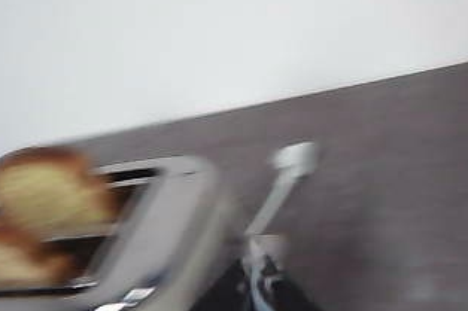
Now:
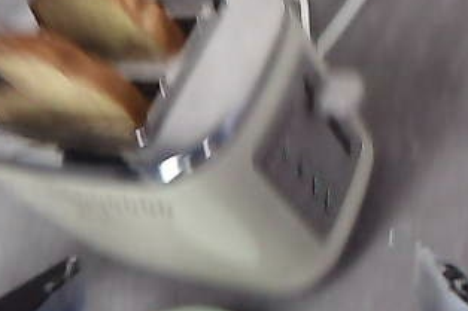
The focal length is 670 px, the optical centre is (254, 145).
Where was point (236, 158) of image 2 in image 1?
[172, 297]
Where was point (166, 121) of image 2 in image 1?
[108, 268]
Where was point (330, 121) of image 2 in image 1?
hidden
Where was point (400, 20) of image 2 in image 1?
[313, 213]
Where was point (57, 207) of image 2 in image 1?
out of view
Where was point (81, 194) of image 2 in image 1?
out of view
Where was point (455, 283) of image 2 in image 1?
on the gripper
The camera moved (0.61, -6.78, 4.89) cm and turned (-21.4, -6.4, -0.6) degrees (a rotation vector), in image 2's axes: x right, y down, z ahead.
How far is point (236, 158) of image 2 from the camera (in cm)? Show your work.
Match in image 1: (172, 297)
Lens distortion: small
Corrected for the turn = (172, 297) rotated by (21.4, 6.4, 0.6) degrees = (248, 43)
Disparity in y = 43 - 158 = -115 px
Pixels from centre = 43 - 145 = -102 px
Depth = (focal length * move down - pixels from centre * move ahead) / disparity = (670 * (-6.78) - (-102) * 4.89) / (-115) = (-4542.6 - (-498.78)) / (-115) = -4043.82 / (-115) = 35.2 cm
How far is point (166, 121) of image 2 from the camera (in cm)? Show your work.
Match in image 1: (108, 268)
Lens distortion: small
Corrected for the turn = (108, 268) rotated by (21.4, 6.4, 0.6) degrees = (185, 13)
Disparity in y = 13 - 121 = -108 px
Pixels from centre = 13 - 145 = -132 px
Depth = (focal length * move down - pixels from centre * move ahead) / disparity = (670 * (-6.78) - (-132) * 4.89) / (-108) = (-4542.6 - (-645.48)) / (-108) = -3897.12 / (-108) = 36.1 cm
